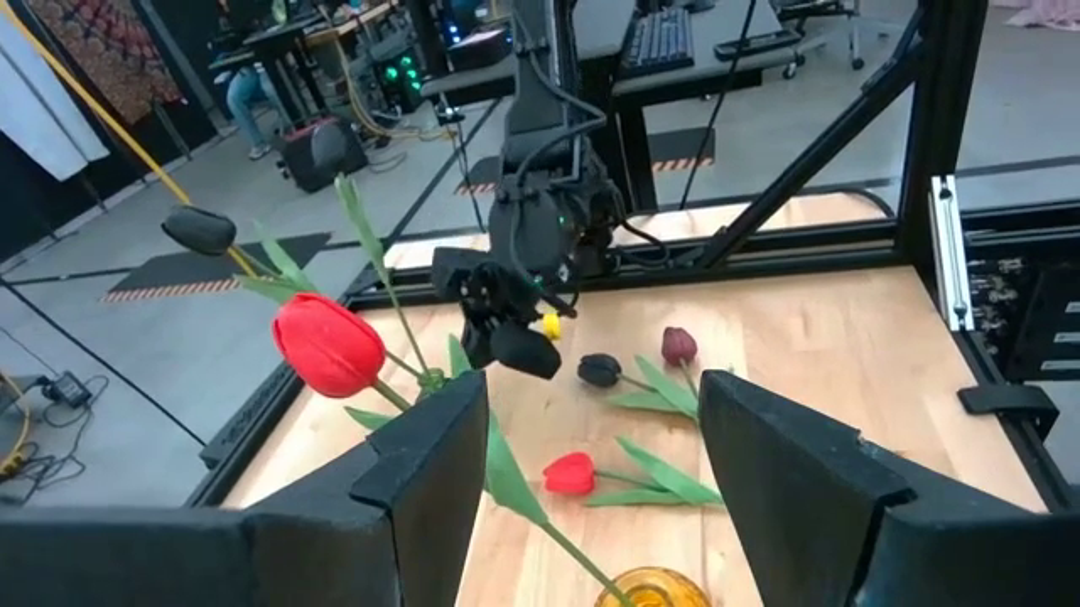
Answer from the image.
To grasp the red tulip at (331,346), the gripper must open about 0.032 metres.
